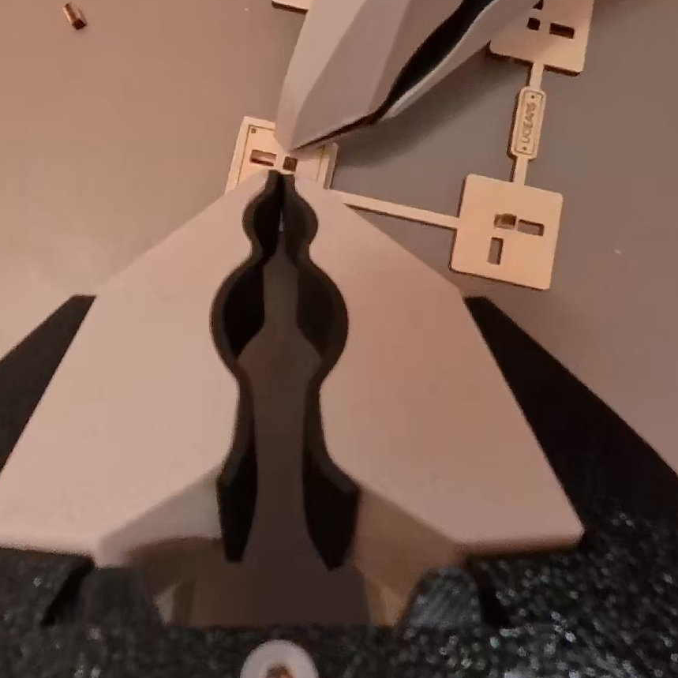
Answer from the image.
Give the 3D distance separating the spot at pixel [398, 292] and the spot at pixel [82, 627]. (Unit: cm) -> 6 cm
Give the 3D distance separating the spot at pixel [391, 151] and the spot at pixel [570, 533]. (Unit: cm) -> 11 cm
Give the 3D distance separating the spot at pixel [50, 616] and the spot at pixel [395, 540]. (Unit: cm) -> 3 cm
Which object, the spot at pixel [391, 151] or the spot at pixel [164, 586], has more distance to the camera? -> The spot at pixel [391, 151]
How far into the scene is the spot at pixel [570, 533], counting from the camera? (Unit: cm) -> 7 cm
